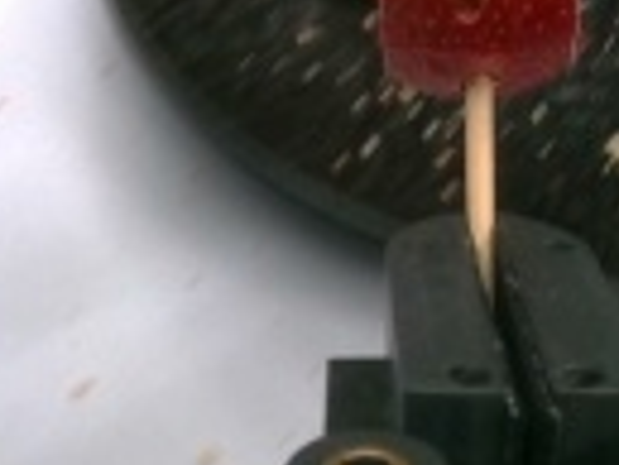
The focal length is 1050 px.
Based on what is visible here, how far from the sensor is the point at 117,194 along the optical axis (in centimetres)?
19.9

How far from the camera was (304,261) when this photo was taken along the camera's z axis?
0.630 feet

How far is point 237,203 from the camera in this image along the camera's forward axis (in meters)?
0.200

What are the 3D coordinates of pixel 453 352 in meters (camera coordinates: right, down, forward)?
(0.011, 0.010, 0.082)

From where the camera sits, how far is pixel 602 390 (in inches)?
2.93

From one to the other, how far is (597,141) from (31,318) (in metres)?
0.111

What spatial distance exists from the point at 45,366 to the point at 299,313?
0.044 metres

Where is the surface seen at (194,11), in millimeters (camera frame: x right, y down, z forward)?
(-22, -43, 206)

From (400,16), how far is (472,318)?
2.6 centimetres

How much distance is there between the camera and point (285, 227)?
0.645 feet

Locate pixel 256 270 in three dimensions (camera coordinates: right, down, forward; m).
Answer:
(-0.009, 0.007, 0.190)

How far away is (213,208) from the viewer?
0.199 m

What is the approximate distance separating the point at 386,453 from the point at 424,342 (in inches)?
0.57

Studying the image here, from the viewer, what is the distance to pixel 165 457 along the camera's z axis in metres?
0.165

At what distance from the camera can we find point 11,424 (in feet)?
0.548

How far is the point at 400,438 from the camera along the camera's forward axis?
73mm

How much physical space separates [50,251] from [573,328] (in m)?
0.126
